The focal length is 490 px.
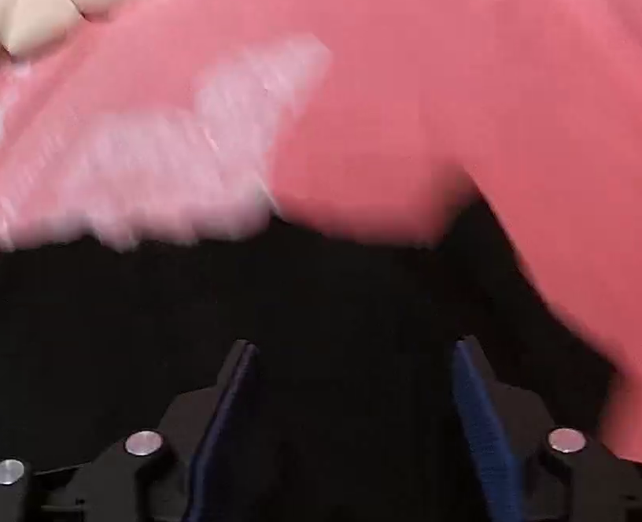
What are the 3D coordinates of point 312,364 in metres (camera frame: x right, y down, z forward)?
(-0.003, 0.040, 0.186)

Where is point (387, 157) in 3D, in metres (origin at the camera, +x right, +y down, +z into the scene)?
(0.036, -0.056, 0.256)

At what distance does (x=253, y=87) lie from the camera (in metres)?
0.324

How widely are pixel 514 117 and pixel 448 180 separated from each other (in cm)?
6.7

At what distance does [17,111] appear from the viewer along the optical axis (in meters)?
0.580

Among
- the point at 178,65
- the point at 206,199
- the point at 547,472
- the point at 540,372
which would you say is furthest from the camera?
the point at 178,65

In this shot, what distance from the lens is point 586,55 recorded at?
281mm

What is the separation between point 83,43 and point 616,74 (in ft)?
2.368

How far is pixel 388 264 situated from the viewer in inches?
8.20

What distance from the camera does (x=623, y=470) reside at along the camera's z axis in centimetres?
6.9

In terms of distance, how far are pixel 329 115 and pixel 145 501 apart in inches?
9.97

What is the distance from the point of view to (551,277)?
19.8 cm

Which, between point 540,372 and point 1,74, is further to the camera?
point 1,74

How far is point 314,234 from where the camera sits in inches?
9.07

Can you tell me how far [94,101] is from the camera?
41.2cm

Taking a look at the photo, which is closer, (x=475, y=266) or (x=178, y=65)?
(x=475, y=266)

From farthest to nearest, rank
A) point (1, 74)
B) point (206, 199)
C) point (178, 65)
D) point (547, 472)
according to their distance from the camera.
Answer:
point (1, 74) → point (178, 65) → point (206, 199) → point (547, 472)

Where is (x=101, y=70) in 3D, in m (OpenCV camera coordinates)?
(-0.248, -0.206, 0.470)

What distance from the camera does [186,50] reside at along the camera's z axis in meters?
0.407

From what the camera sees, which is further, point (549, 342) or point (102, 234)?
point (102, 234)

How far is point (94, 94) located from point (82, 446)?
1.197ft

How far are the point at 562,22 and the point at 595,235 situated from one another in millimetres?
210

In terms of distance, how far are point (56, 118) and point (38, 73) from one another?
310mm
